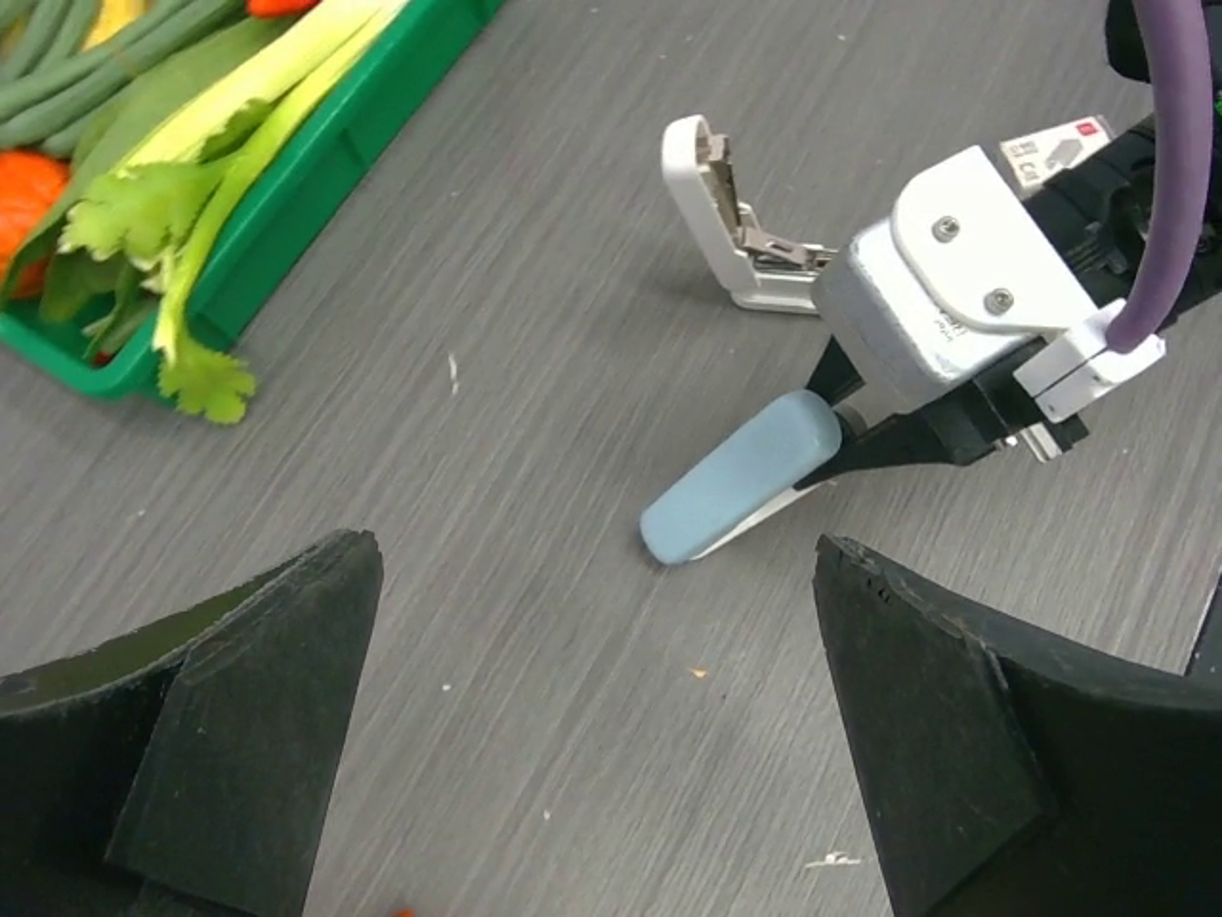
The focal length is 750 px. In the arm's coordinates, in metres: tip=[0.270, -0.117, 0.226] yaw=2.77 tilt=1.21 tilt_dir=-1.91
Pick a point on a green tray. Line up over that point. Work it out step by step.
Green tray: pixel (346, 134)
Going straight down, the gripper lands at: (642, 650)
Offset right in the picture: about -0.149 m
Offset up in the picture: about 0.263 m
Picture right, in the arm's axes = (cos(yaw), sin(yaw)) = (cos(2.77), sin(2.77)) = (-0.932, 0.363)
Picture up, in the arm's axes = (-sin(yaw), cos(yaw)) = (-0.363, -0.932)
Move = offset right * picture right + offset up * picture up = -0.149 * (-0.932, 0.363) + 0.263 * (-0.363, -0.932) = (0.043, -0.299) m
New position = tip + move = (0.270, -0.117) + (0.043, -0.299) = (0.313, -0.416) m
Length of the move = sqrt(0.043^2 + (-0.299)^2) = 0.302 m
Lined up before moving (within 0.02 m)? 0.302 >= 0.02, so no
